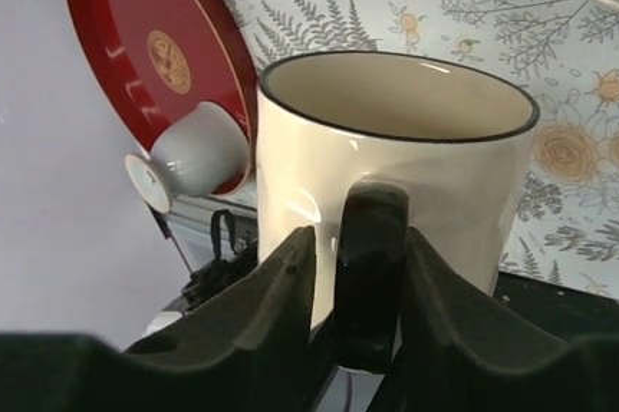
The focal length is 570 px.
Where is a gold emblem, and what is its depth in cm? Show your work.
Pixel: (167, 58)
Edges: (151, 31), (187, 92)
Apparent size = √((187 − 151)² + (92 − 31)²) = 71 px
True size ≈ 7.1 cm
Distance from the camera = focal length × true size ÷ apparent size = 570 × 7.1 ÷ 71 = 57.0 cm
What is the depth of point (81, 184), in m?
0.775
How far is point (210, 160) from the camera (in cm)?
54.9
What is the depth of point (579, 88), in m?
0.311
